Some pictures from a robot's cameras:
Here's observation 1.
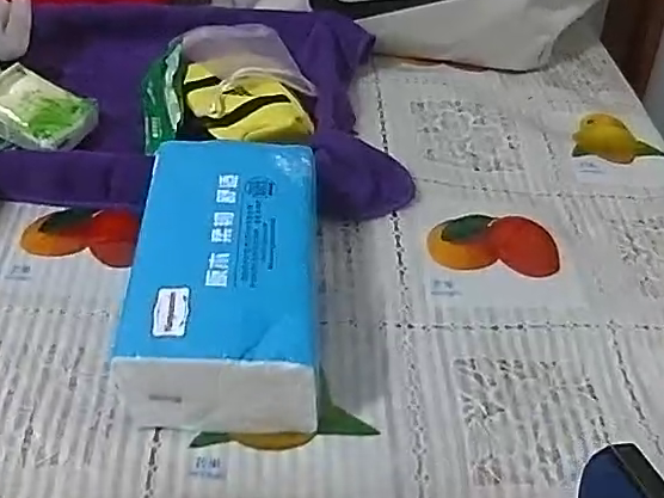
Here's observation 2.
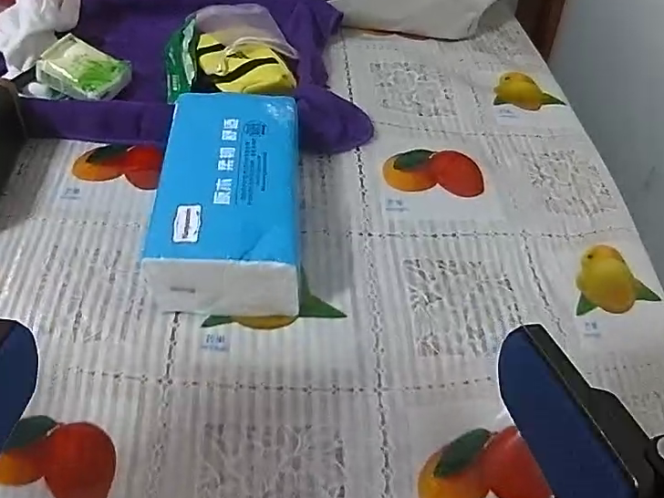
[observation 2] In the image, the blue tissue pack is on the left.
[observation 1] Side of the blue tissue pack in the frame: left.
